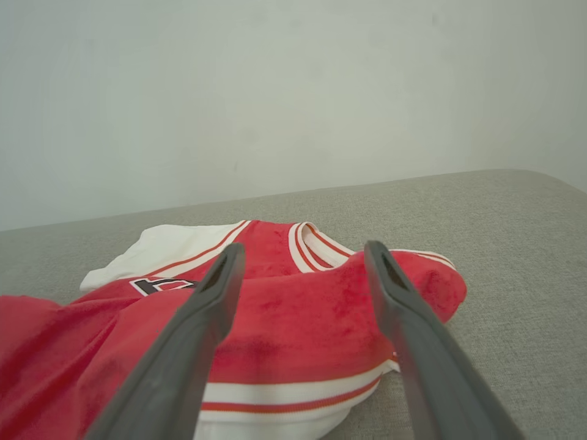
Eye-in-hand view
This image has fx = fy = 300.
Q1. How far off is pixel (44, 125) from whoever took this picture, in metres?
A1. About 0.612 m from the camera.

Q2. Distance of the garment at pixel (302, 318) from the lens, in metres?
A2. Looks like 0.152 m.

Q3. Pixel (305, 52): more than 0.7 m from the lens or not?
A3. No

